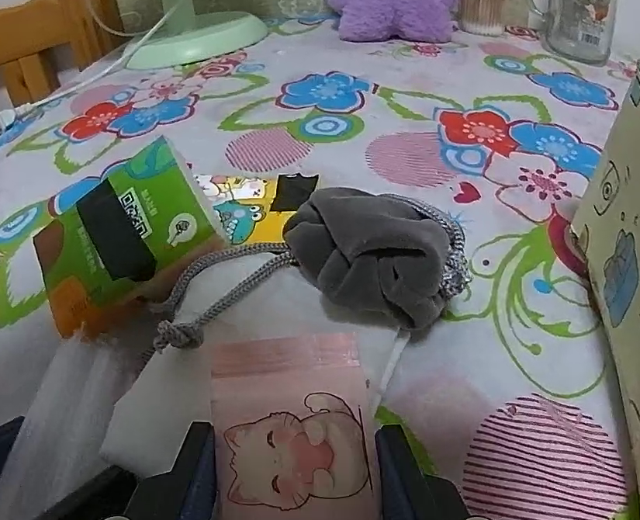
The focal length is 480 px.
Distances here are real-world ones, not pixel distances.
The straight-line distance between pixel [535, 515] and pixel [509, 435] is one inch.
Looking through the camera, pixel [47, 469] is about five inches away.
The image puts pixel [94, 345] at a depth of six inches.
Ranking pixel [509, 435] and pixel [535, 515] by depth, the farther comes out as pixel [509, 435].
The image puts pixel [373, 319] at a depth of six inches.
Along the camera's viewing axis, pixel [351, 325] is six inches out.
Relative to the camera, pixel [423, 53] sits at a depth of seventeen inches.
